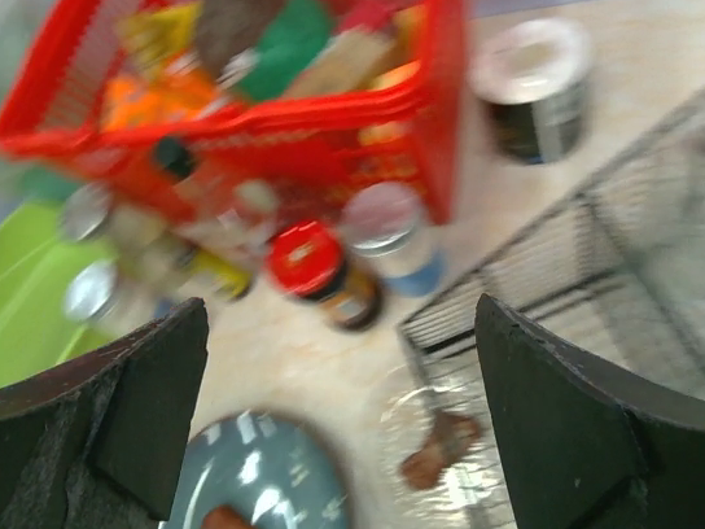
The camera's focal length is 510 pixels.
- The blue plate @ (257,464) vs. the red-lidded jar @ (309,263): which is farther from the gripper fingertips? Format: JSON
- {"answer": "blue plate"}
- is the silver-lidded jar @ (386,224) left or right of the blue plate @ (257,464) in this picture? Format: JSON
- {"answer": "right"}
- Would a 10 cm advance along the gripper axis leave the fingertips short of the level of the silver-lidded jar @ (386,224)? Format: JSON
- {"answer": true}
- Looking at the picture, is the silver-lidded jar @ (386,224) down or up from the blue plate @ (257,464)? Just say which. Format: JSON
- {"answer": "up"}
